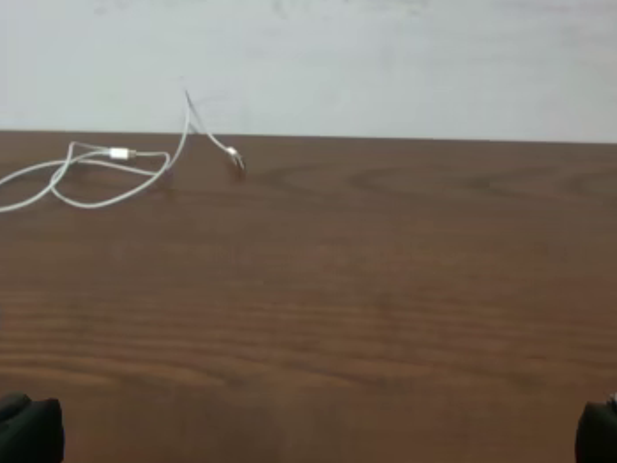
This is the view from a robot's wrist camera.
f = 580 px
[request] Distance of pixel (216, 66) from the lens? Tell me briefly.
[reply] About 58.0 centimetres.
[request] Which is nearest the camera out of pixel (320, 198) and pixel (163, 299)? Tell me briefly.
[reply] Pixel (163, 299), I think.
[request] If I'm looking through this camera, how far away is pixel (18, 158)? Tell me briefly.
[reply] About 56.1 centimetres.
